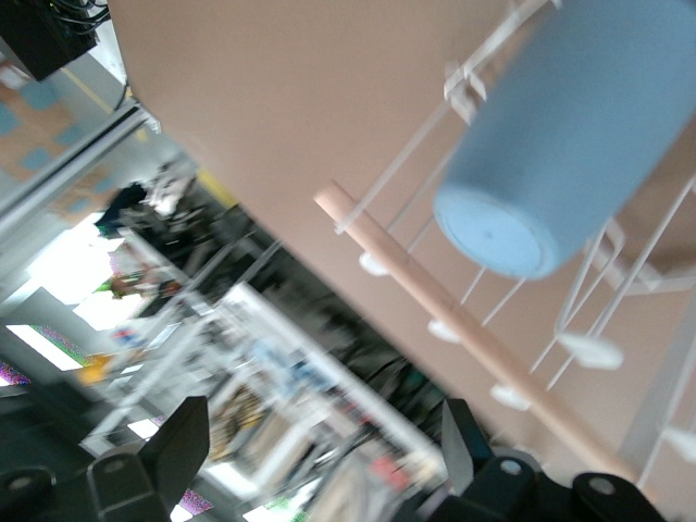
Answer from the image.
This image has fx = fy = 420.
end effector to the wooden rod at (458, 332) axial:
4.9 centimeters
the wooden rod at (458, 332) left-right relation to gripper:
right
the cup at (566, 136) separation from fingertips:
13.5 centimeters
